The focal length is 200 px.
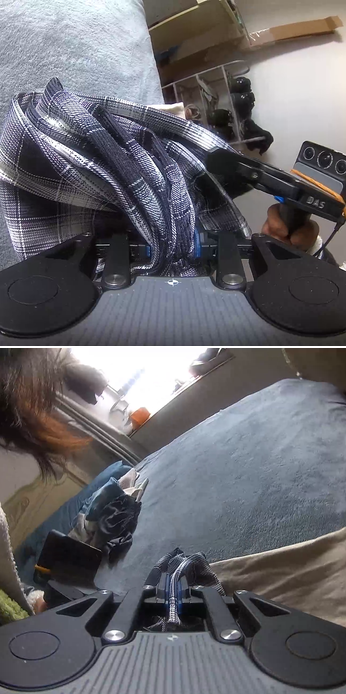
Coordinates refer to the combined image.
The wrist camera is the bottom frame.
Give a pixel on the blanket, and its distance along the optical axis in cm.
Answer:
(254, 468), 42.9 cm

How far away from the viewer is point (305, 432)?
0.37m

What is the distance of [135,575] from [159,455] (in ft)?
2.58

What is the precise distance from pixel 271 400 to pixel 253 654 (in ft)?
2.52

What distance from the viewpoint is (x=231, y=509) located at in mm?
408

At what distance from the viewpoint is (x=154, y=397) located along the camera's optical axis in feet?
6.74

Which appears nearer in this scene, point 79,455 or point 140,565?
point 140,565

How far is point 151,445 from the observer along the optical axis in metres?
2.04

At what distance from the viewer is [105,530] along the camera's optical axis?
0.80 metres

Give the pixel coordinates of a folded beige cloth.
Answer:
(294,574)

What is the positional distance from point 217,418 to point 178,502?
487 millimetres

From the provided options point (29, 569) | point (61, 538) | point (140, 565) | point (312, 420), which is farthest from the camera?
point (29, 569)

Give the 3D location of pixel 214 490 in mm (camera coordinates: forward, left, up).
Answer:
(500, -106, 80)

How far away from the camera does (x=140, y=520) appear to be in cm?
75.5

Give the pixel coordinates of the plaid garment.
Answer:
(185,563)

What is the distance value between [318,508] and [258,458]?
0.734 feet

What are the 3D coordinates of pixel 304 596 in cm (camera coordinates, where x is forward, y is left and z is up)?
(15.2, -13.1, -7.3)

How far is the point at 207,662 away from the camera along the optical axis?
0.04 meters

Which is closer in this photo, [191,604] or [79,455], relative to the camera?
[191,604]

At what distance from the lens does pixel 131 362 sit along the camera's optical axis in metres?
1.76
